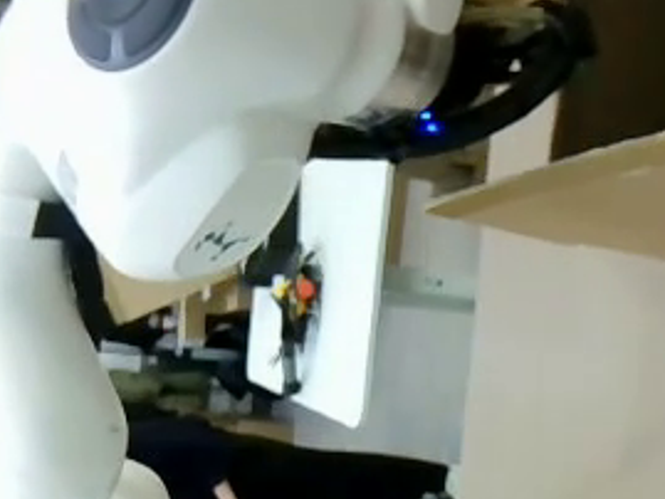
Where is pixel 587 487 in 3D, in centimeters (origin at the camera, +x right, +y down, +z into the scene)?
(23.1, 21.6, 77.6)

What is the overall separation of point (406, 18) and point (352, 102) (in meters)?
0.047

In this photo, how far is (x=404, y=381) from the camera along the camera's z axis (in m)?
3.515

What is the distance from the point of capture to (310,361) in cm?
200.5

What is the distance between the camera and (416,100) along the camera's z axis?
0.432 metres

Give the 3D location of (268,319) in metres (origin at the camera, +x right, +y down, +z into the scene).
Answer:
(-0.169, 0.182, 2.340)

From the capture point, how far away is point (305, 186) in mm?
2285

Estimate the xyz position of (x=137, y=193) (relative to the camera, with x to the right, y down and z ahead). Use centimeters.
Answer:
(-8.0, -2.3, 36.4)

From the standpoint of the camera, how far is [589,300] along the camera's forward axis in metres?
0.822

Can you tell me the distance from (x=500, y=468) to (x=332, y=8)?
701 mm

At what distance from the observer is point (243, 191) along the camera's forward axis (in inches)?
14.85

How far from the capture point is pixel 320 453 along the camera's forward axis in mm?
3007

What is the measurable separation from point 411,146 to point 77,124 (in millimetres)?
182

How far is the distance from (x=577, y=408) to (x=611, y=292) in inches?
4.62

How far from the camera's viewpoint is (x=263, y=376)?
2.415 meters

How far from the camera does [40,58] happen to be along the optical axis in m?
0.372
